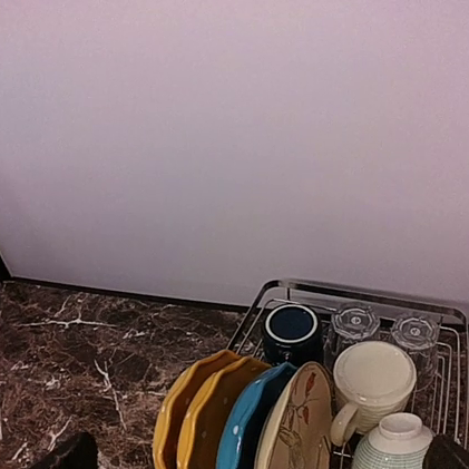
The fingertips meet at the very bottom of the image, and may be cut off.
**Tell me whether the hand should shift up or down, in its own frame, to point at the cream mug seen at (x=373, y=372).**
Down.

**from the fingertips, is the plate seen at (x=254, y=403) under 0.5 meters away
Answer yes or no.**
Yes.

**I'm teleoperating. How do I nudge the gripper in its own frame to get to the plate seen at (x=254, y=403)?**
Left: 0.006 meters; down: 0.154 meters; forward: 0.172 meters.

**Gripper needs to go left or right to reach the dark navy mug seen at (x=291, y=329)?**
Right.

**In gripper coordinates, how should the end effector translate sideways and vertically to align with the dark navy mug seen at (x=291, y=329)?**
Right: 0.040 meters; down: 0.203 meters.

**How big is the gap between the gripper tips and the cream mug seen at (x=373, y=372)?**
0.371 meters.

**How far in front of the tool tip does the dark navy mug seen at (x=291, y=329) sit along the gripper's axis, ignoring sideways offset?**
0.357 meters.

